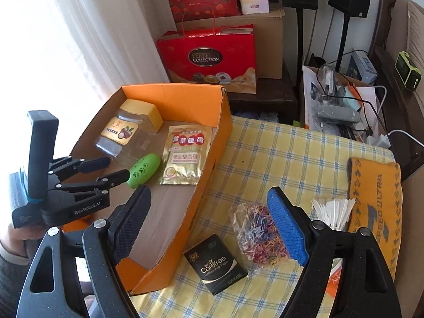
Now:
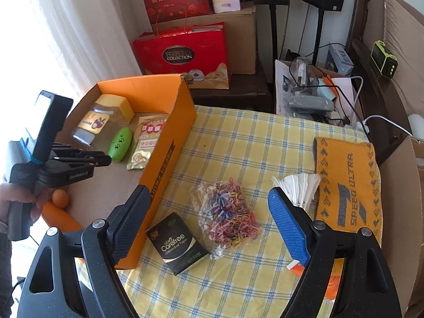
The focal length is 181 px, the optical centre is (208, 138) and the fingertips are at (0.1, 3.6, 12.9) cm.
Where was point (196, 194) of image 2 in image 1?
[236, 215]
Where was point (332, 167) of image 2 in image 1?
[363, 188]
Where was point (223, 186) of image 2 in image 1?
[264, 208]
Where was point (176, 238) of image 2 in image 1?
[217, 260]
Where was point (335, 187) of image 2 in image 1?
[365, 207]
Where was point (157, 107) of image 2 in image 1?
[190, 117]
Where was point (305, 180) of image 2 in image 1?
[345, 205]
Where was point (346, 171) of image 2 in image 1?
[375, 191]
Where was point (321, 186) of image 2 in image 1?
[353, 208]
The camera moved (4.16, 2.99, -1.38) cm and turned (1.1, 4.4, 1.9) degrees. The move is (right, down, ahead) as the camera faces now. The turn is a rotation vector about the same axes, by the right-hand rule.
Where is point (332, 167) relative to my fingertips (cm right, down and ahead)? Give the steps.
Match in image 1: (363, 188)
Lens distortion: too large to triangulate
Depth: about 23.0 cm
Right of the camera: about 19.2 cm
Down from the camera: about 4.5 cm
Offset = (right, down, depth) - fingertips = (19.2, 4.5, 23.0) - (0.1, 3.6, 12.9) = (19.1, 0.9, 10.1) cm
Between the fingers? no
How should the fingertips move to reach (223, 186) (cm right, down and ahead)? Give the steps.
Match in image 1: (264, 208)
Lens distortion: too large to triangulate
Depth: about 23.9 cm
Right of the camera: about 2.0 cm
Down from the camera: about 6.5 cm
Offset = (right, down, depth) - fingertips = (2.0, 6.5, 23.9) - (0.1, 3.6, 12.9) = (1.9, 2.9, 11.0) cm
Between the fingers? no
